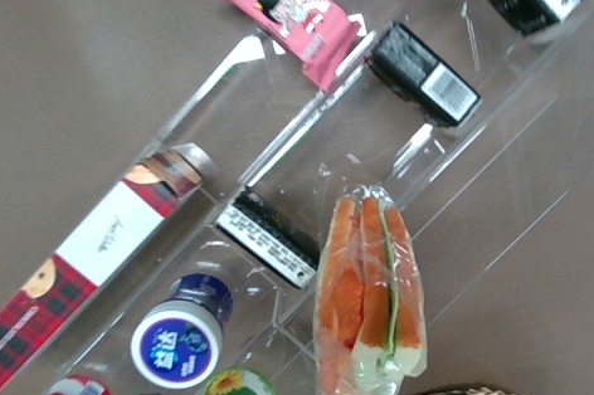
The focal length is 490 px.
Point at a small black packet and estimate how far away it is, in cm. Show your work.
Location: (407, 67)
Edges: (379, 40), (465, 119)
Span in the image = sqrt((465 - 379)^2 + (119 - 40)^2) = 117 px
Real span: about 7.3 cm
Distance = focal length * real span / span in the image = 490 * 7.3 / 117 = 30.6 cm
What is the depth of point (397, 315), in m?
0.226
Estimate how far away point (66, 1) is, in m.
0.413
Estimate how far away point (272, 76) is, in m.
0.434
